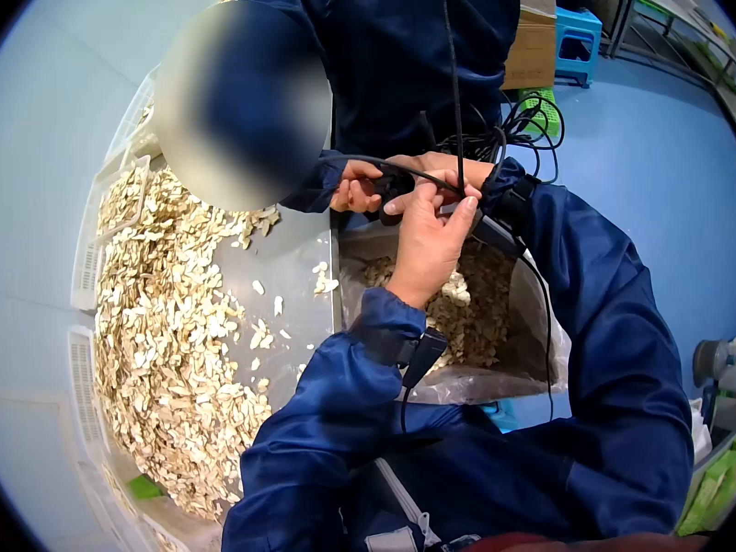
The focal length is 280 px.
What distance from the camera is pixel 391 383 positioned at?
271 millimetres

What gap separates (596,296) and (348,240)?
560 millimetres

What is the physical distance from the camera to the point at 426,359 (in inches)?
11.53

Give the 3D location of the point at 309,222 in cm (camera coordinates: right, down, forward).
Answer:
(-11.2, -10.2, 52.6)

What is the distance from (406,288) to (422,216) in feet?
0.236

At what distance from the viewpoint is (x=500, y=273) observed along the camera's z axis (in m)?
0.848

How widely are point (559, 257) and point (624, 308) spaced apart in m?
0.091

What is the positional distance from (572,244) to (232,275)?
606 millimetres

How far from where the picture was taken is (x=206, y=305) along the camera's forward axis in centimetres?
56.2

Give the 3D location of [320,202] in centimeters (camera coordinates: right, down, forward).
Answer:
(-7.6, -11.6, 43.6)

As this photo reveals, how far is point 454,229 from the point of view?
0.271 meters

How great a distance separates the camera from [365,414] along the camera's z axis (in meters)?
0.251

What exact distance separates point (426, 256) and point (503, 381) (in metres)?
0.341

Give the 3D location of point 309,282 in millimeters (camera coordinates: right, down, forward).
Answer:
(-106, 12, 510)

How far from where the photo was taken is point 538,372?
1.597 feet

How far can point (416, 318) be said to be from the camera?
26.7 centimetres

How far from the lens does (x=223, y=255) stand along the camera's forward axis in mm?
582

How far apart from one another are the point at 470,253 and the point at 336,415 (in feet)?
2.301
